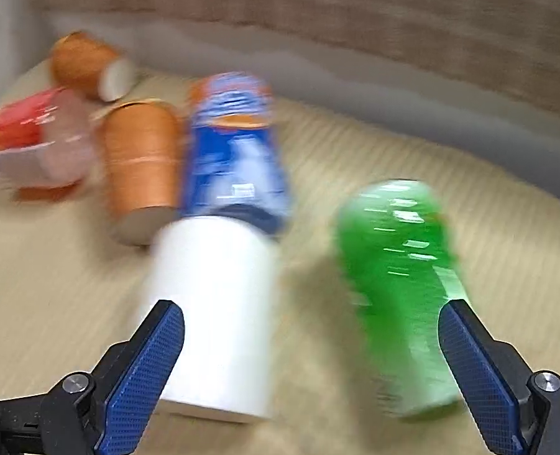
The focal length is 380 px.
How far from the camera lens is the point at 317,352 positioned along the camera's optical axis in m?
0.212

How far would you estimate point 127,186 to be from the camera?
0.224 m

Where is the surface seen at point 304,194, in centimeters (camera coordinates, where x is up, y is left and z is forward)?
(2.4, -1.7, 27.4)

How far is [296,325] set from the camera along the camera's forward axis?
8.76 inches

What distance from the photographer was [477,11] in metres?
0.191

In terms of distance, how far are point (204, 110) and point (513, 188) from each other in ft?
0.765

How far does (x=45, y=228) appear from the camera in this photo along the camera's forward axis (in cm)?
28.3

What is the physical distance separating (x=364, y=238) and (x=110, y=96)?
0.306 meters

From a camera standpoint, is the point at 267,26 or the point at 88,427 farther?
the point at 267,26

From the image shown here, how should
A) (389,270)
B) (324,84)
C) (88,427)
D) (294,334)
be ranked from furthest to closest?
(324,84)
(294,334)
(389,270)
(88,427)

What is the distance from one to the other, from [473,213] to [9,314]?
0.360 metres

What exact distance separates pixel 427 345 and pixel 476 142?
197 mm

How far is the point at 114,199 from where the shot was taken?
228mm

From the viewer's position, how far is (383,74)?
0.906ft

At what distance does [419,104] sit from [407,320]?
0.191 meters

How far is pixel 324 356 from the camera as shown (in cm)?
21.0

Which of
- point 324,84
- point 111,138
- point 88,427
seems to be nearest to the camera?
point 88,427

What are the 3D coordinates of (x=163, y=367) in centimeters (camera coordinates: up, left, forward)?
(-4.1, 3.5, 10.4)

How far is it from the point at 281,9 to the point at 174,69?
0.579ft

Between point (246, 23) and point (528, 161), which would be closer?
point (528, 161)

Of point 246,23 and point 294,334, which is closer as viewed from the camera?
point 294,334

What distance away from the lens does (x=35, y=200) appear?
30.2cm

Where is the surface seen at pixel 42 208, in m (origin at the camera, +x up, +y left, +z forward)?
(0.013, 0.214, 0.296)
